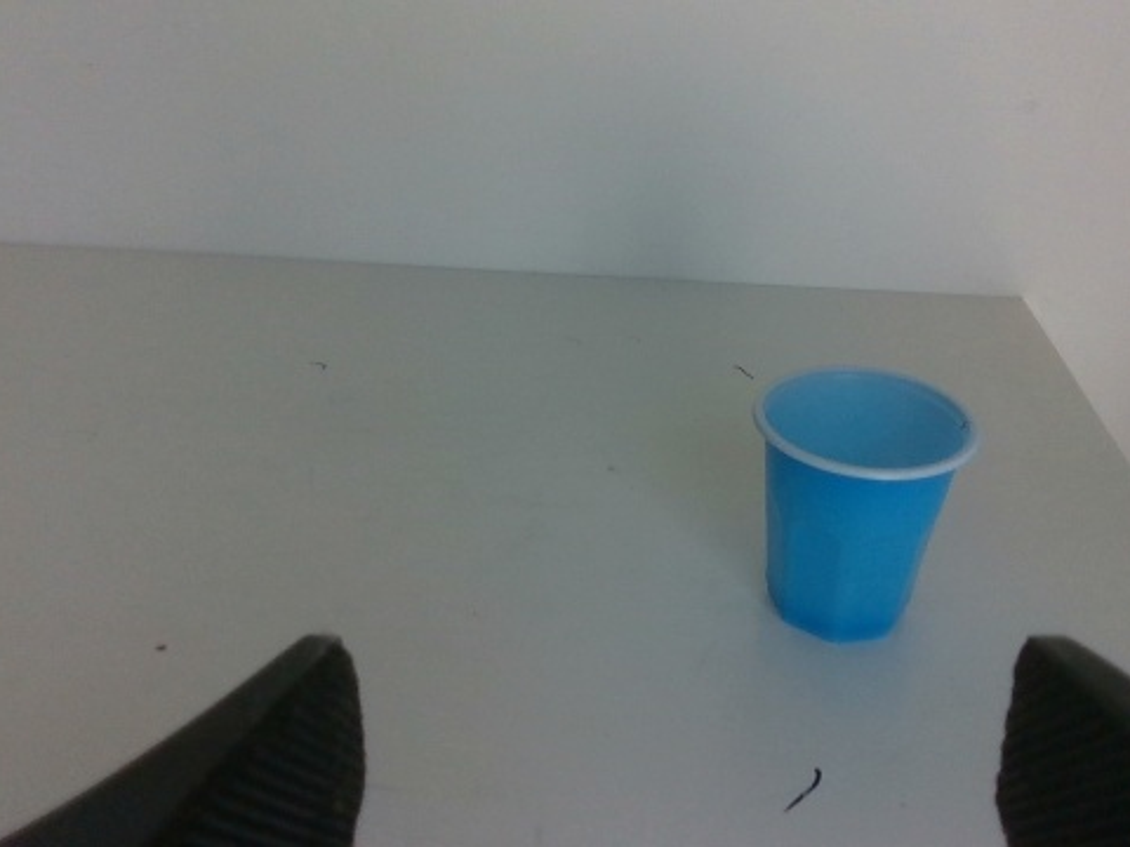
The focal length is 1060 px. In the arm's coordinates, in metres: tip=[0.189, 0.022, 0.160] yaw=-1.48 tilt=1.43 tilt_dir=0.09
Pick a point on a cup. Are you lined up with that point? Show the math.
Cup: at (865, 504)
Going straight down, the gripper lands: below the picture
Gap right in the picture ≈ 0.065 m
Gap up in the picture ≈ 0.187 m
Picture right, in the arm's axes = (cos(yaw), sin(yaw)) = (cos(-1.48), sin(-1.48)) = (0.091, -0.996)
Picture up, in the arm's axes = (-sin(yaw), cos(yaw)) = (0.996, 0.091)
Move = gap right * picture right + gap up * picture up = 0.065 * (0.091, -0.996) + 0.187 * (0.996, 0.091) = (0.192, -0.048) m
New position = tip + move = (0.189, 0.022) + (0.192, -0.048) = (0.381, -0.026) m
Length of the move = sqrt(0.192^2 + (-0.048)^2) = 0.198 m
Lined up (within 0.02 m)? 0.198 >= 0.02, so no
